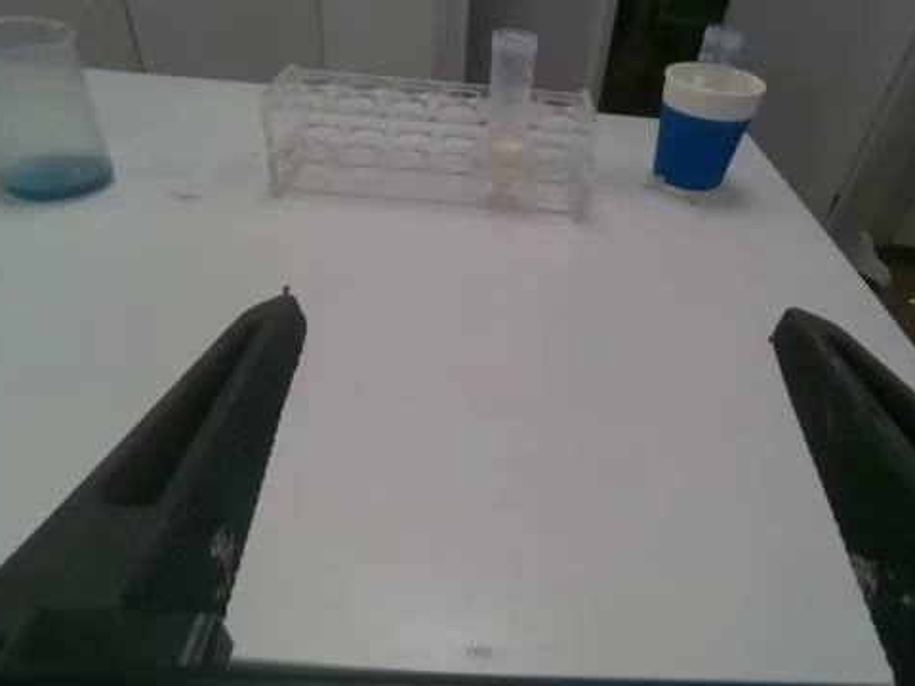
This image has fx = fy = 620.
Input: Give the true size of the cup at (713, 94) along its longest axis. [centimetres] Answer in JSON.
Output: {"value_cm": 9.6}
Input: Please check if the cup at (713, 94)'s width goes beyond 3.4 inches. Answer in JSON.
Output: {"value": false}
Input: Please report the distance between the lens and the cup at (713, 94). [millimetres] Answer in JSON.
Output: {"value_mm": 454}
